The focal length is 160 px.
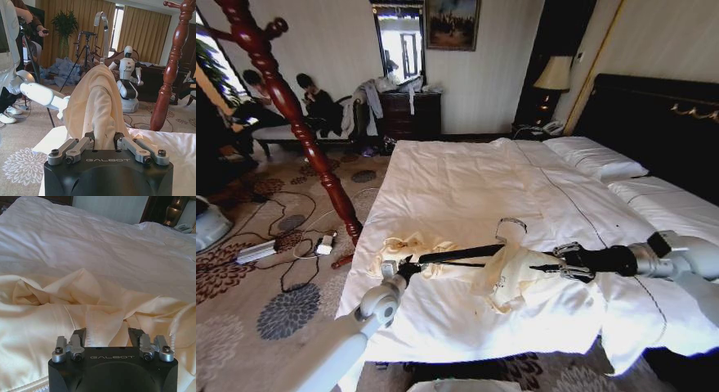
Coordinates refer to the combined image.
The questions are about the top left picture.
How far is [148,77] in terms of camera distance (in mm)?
3424

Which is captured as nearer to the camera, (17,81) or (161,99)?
(17,81)

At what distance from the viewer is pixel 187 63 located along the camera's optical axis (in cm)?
486.0

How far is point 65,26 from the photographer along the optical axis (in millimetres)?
4217

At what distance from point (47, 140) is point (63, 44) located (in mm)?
4343

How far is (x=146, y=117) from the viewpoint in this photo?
9.264 ft

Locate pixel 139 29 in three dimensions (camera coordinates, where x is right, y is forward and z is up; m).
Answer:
(1.315, 5.137, 2.209)

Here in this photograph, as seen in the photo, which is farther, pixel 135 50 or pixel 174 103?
pixel 135 50

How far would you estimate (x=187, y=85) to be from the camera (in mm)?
3989

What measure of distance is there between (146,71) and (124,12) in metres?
2.619

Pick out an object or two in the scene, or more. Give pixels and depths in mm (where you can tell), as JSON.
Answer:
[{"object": "silver hook", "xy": [105, 23]}, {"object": "wooden stand", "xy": [173, 65], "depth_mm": 1036}]

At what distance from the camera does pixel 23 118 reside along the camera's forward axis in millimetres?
2094

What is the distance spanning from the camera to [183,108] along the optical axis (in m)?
3.705

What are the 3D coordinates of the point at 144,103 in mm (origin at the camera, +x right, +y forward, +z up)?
(1055, 3629, -115)

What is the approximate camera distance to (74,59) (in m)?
4.838

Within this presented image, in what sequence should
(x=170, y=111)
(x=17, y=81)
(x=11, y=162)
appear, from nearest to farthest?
(x=17, y=81) → (x=11, y=162) → (x=170, y=111)

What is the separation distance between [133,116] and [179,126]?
2.562 ft

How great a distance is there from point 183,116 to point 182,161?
2.733 metres
